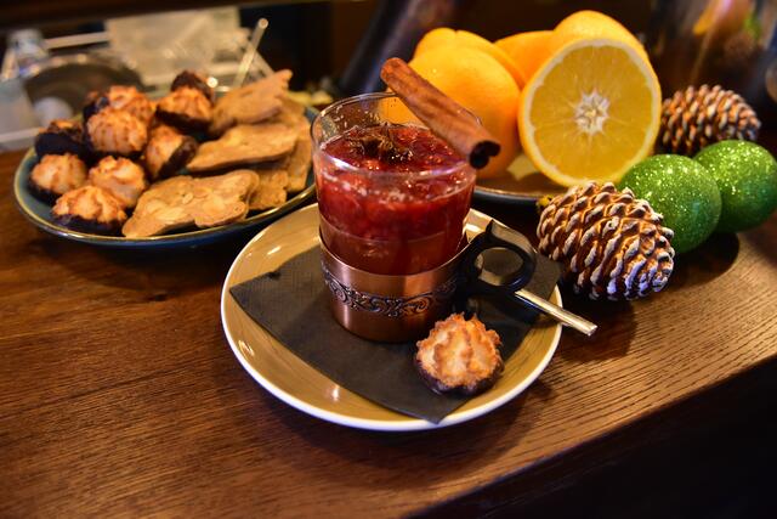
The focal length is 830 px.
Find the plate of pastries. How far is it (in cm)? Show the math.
Position in the image: (169, 163)
Opposite edges: (13, 190), (310, 141)
Size in the image = √((310 − 13)² + (190 − 141)²) = 301 px
Physical size ≈ 17.4 cm
Depth = focal length × physical size ÷ size in the image = 830 × 17.4 ÷ 301 = 48.0 cm
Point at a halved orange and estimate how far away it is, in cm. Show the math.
Position in the image: (590, 112)
Opposite edges: (543, 173), (637, 49)
Size in the image = √((637 − 543)² + (173 − 49)²) = 156 px
Physical size ≈ 9.0 cm
Depth = focal length × physical size ÷ size in the image = 830 × 9.0 ÷ 156 = 47.9 cm
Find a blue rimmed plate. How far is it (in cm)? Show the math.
Position in the image: (152, 242)
Opposite edges: (21, 210), (302, 203)
Size in the image = √((302 − 21)² + (210 − 203)²) = 281 px
Physical size ≈ 15.4 cm
Depth = focal length × physical size ÷ size in the image = 830 × 15.4 ÷ 281 = 45.5 cm
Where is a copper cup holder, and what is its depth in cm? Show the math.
Position in the image: (423, 288)
Opposite edges: (333, 310), (532, 259)
Size in the image = √((532 − 333)² + (310 − 259)²) = 205 px
Physical size ≈ 9.6 cm
Depth = focal length × physical size ÷ size in the image = 830 × 9.6 ÷ 205 = 38.9 cm
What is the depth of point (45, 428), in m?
0.366
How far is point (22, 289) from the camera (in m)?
0.439
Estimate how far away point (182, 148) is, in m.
0.486
